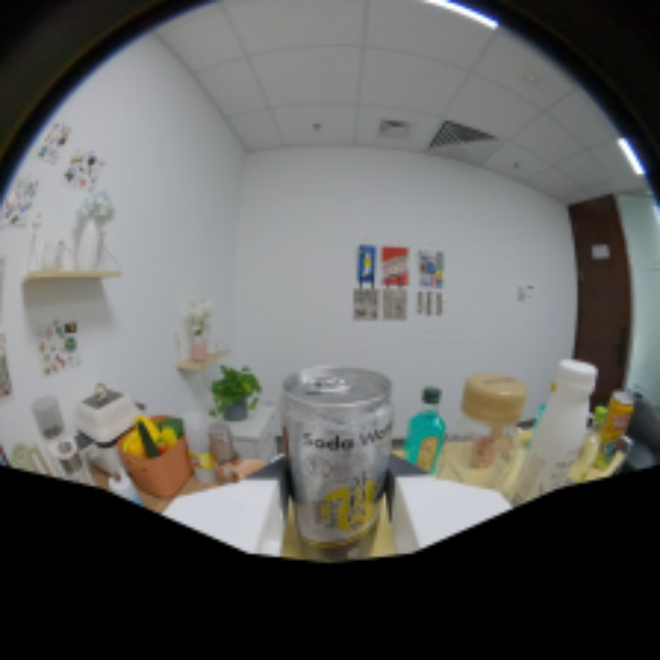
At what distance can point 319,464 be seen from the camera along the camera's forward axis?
9.2 cm

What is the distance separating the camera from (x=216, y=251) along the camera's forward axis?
1543mm

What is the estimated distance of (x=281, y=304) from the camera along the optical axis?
6.311ft

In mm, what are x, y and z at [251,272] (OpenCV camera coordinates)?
(-606, -460, 1898)

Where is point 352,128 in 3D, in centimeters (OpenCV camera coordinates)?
(16.4, -153.2, 147.0)

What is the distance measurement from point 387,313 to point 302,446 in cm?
187.4

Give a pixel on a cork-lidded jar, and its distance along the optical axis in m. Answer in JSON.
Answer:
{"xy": [493, 416], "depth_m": 0.105}

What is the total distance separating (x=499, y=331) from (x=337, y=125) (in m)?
2.135

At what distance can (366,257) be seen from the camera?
1856mm

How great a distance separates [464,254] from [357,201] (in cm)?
95.3

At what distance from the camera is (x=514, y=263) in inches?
71.62

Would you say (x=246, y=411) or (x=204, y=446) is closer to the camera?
(x=204, y=446)

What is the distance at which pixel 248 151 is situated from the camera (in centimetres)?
173.9

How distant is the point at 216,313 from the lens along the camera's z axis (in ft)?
5.302

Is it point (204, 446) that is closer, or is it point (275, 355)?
point (204, 446)

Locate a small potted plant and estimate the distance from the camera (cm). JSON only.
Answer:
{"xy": [231, 393], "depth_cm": 125.3}

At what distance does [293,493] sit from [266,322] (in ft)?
6.250

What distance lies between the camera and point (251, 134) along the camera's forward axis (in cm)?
147.2

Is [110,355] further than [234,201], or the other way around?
[234,201]

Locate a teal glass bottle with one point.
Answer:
(425, 434)

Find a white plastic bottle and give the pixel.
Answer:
(561, 422)
